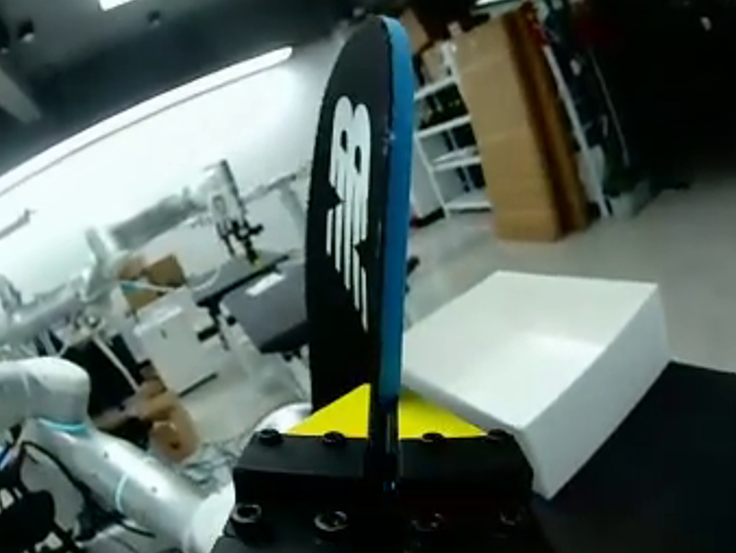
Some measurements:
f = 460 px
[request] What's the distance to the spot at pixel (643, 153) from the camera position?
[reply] Approx. 123 in.
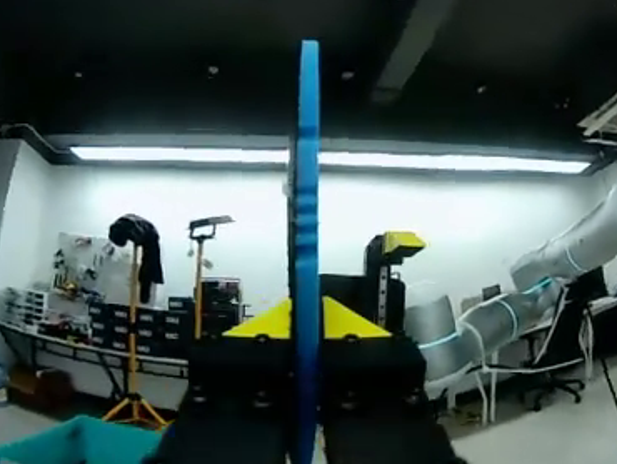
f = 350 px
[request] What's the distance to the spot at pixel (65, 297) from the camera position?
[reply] Approx. 108 in.
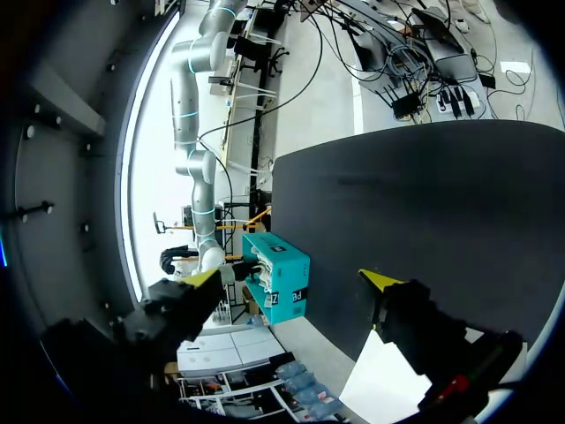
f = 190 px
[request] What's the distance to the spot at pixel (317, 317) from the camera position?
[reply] Approx. 25 in.
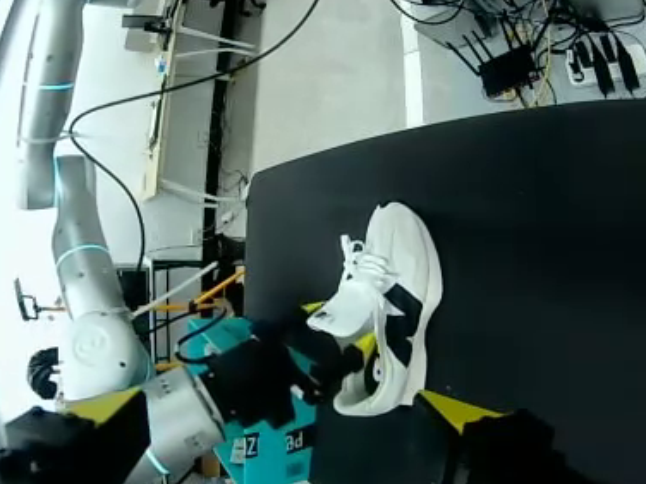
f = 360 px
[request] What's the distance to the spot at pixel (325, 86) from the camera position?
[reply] Approx. 79 in.
